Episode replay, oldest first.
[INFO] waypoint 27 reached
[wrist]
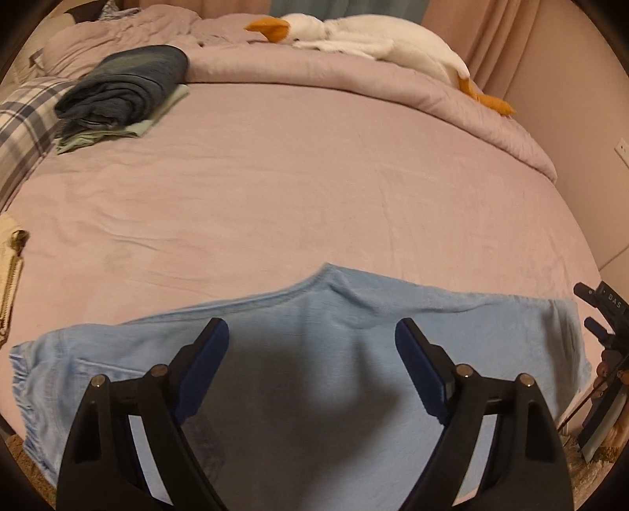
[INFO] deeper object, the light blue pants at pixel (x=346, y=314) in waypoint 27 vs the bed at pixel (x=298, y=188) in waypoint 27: The bed.
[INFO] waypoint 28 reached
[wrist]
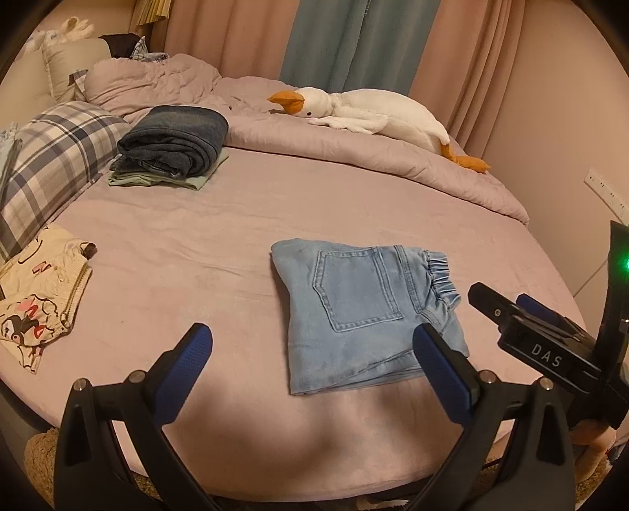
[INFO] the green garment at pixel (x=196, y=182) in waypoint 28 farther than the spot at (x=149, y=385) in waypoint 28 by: 14 in.
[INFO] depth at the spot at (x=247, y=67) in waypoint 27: 15 in.
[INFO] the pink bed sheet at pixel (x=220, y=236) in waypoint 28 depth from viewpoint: 13 in.
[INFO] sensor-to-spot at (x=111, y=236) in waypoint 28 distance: 11 in.
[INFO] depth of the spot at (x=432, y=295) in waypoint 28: 11 in.
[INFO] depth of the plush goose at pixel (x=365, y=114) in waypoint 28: 29 in.
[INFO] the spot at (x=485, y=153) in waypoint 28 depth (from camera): 54 in.
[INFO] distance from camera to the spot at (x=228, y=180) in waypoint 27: 9 in.
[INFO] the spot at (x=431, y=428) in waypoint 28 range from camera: 8 in.
